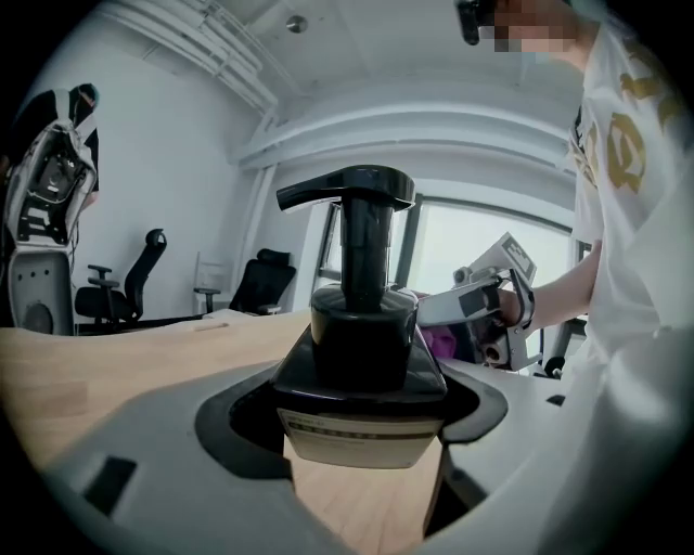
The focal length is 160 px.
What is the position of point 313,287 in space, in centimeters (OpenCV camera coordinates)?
(-42.3, 10.0, 174.6)

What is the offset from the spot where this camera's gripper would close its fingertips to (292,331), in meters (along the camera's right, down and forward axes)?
(-0.215, 0.126, 0.416)

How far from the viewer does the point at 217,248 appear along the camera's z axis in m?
1.593

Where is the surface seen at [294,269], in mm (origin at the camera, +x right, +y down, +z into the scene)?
(-546, -86, 1480)

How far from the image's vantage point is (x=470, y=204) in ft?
3.963

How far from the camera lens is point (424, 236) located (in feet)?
4.618

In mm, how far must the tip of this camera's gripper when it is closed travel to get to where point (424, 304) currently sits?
73

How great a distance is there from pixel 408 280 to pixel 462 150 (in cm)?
114.6

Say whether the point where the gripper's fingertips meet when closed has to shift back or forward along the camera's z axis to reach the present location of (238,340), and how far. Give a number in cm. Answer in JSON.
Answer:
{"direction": "forward", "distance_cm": 26.2}

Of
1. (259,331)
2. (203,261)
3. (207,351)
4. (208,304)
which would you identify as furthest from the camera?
(203,261)

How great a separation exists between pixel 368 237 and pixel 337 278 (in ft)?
5.229

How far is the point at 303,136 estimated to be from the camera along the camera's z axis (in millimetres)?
1170

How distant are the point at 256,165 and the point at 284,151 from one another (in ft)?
1.633

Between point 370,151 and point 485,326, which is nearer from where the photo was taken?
point 485,326

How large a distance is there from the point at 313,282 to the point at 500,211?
1.933 m

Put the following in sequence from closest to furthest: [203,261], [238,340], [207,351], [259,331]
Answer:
[207,351] → [238,340] → [259,331] → [203,261]

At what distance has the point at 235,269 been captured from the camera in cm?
161.9

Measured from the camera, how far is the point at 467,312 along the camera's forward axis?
134 mm

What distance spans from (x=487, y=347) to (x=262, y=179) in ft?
7.204

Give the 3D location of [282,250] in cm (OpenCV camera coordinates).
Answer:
(-73.2, -28.7, 161.5)

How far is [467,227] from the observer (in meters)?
1.247

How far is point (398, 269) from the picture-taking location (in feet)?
4.596

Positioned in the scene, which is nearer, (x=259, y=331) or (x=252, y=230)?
(x=259, y=331)

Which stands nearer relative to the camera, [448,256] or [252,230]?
[448,256]

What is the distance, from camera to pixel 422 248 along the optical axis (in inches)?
55.73

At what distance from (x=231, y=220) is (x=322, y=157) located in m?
1.305

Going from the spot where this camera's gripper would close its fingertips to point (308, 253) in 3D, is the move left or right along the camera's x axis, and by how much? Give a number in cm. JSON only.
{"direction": "left", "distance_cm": 44.5}
